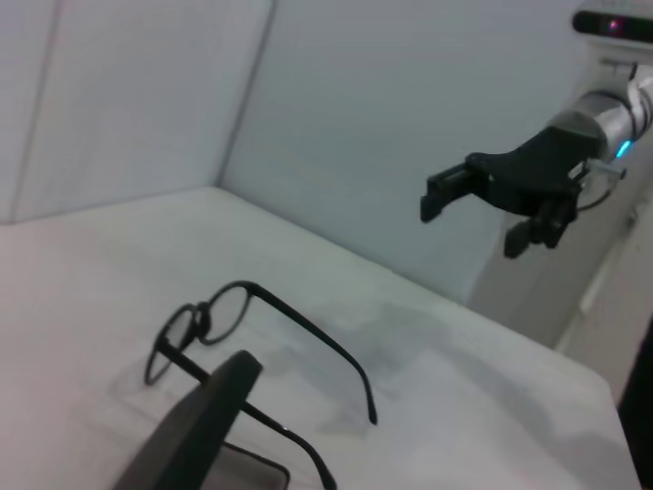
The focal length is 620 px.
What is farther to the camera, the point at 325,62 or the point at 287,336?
the point at 325,62

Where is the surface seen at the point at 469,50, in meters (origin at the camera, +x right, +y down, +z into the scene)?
(0.182, -0.240, 0.758)

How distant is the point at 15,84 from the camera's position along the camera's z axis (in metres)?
0.486

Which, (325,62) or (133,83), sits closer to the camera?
(133,83)

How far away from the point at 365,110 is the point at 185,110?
0.240m

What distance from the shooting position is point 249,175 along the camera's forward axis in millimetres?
930

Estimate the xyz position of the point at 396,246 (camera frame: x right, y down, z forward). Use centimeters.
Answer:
(10.9, -0.2, 88.3)

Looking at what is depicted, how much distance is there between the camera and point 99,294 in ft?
1.698

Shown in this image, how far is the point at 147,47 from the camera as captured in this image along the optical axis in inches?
24.15

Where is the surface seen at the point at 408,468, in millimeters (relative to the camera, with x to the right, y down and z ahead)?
(64, 160, 454)

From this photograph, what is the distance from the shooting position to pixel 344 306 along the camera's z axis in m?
0.695

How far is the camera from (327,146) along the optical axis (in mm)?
871

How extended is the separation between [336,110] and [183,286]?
37.5 cm

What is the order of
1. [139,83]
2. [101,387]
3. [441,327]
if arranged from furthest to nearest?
1. [441,327]
2. [139,83]
3. [101,387]

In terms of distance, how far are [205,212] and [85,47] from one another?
0.313m

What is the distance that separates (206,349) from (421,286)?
0.448 metres

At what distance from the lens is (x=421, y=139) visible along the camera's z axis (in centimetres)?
82.4

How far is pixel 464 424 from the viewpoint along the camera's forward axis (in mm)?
550

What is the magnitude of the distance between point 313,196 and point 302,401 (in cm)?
46.3

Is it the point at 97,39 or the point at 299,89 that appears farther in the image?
the point at 299,89

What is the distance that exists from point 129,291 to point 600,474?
44.7cm

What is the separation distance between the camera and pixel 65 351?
1.408ft

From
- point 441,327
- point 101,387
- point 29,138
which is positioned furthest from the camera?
point 441,327
